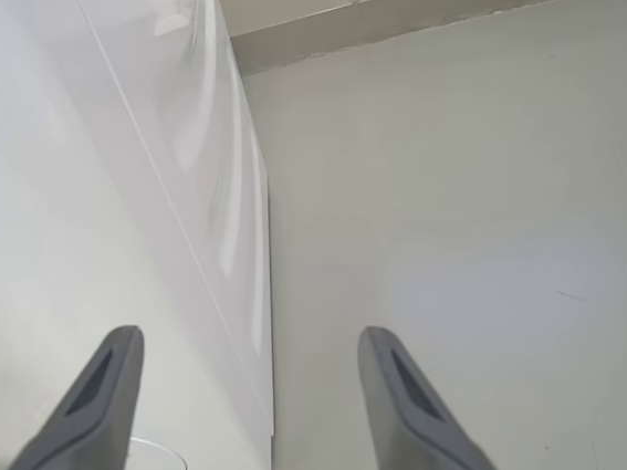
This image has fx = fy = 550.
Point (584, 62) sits 716mm from the camera.
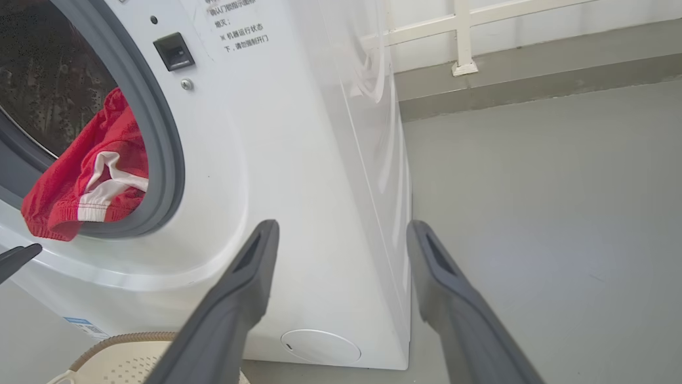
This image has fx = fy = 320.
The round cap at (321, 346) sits 396mm from the camera.
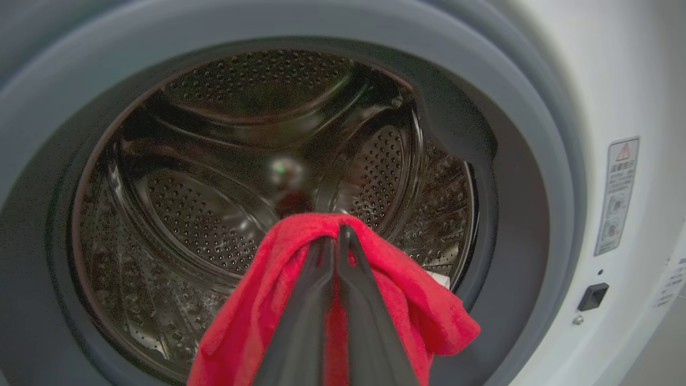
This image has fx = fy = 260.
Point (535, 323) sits 160mm from the camera.
